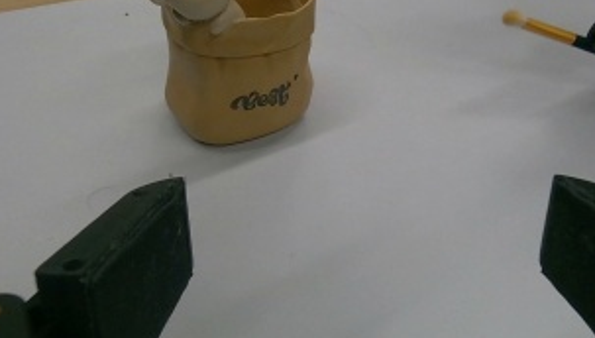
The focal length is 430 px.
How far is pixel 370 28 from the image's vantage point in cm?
34.8

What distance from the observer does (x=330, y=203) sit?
8.91 inches

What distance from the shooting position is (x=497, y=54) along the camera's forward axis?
13.13 inches

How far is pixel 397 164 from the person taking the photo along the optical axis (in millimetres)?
248

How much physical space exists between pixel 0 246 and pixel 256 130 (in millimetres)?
133

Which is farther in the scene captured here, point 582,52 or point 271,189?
point 582,52

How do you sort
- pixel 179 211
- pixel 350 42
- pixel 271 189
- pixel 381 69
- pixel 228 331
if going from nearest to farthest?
1. pixel 179 211
2. pixel 228 331
3. pixel 271 189
4. pixel 381 69
5. pixel 350 42

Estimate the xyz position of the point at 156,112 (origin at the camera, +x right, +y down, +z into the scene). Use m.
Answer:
(-0.086, -0.034, 0.267)

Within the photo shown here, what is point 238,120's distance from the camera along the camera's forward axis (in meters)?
0.23

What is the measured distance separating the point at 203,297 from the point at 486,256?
0.14 meters

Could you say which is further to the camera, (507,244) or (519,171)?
(519,171)

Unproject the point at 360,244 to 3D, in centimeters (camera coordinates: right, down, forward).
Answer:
(3.1, 3.8, 21.0)

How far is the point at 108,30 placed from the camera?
0.32m

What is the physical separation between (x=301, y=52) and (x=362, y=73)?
0.09 metres

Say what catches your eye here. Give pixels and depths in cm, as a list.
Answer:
- pot (236, 65): 21.1 cm
- brush (542, 30): 25.7 cm

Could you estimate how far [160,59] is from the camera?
0.996ft

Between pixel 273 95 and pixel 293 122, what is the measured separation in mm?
39

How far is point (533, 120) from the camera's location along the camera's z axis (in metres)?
0.28
